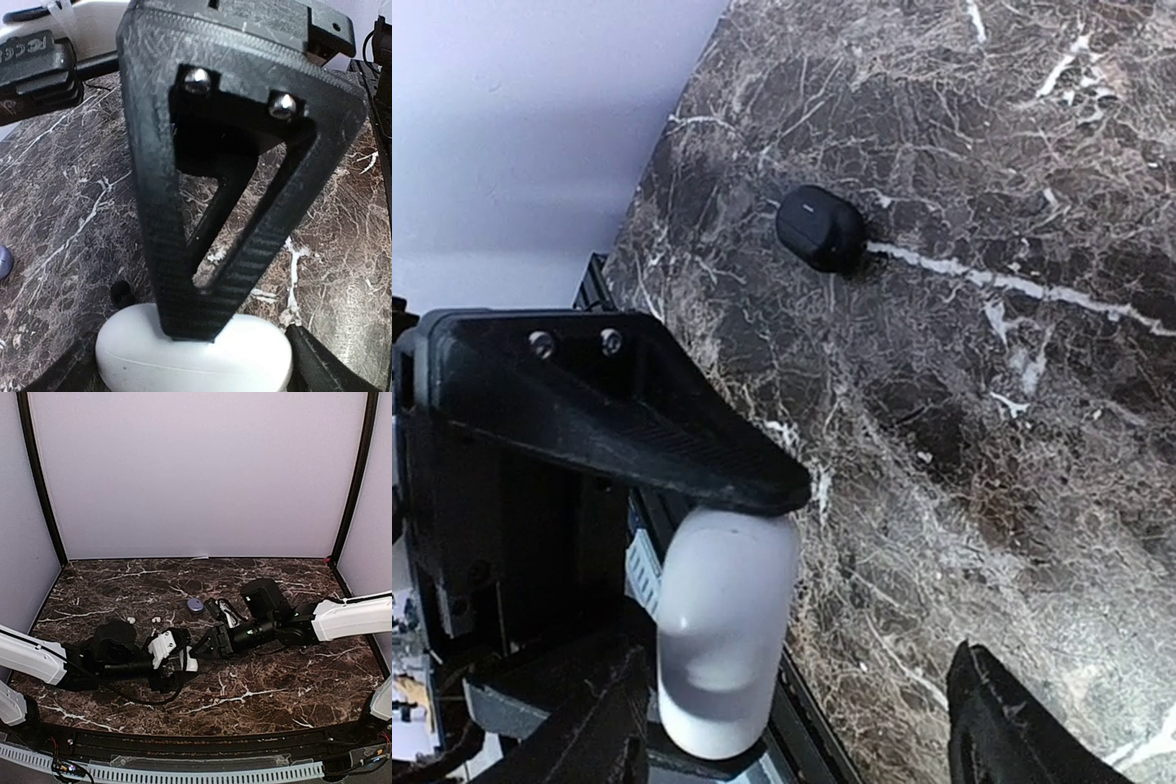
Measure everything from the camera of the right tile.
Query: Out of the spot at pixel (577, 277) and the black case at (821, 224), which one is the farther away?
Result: spot at pixel (577, 277)
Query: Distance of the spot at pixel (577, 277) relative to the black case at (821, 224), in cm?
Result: 45.6
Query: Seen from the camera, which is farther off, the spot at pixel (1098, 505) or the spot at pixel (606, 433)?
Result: spot at pixel (1098, 505)
